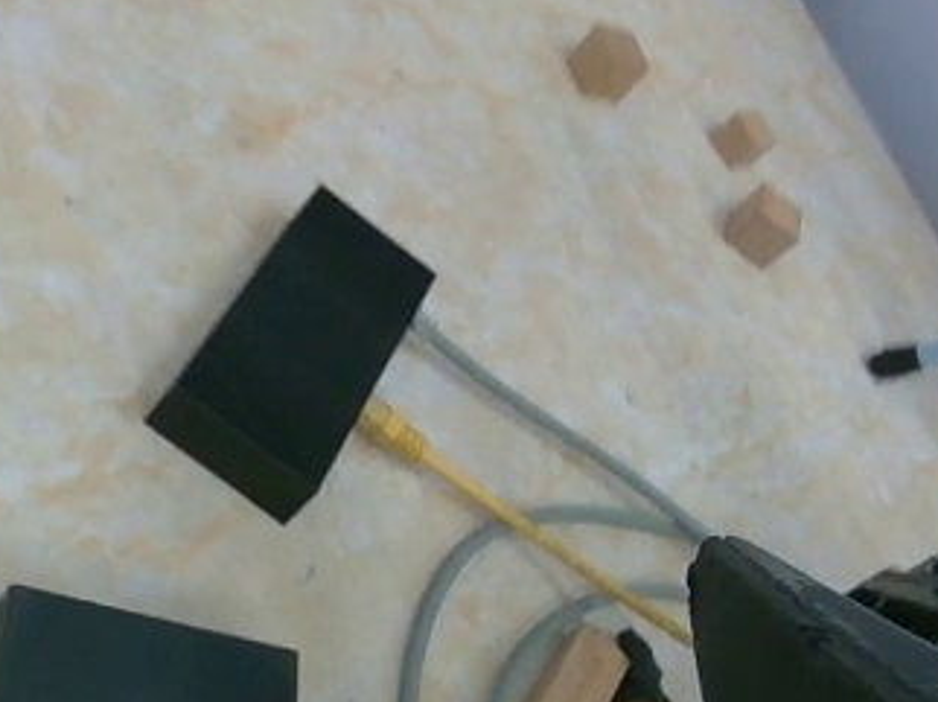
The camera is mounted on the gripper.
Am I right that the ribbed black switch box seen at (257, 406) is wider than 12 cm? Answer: no
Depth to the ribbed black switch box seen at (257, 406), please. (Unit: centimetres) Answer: 46.4 cm
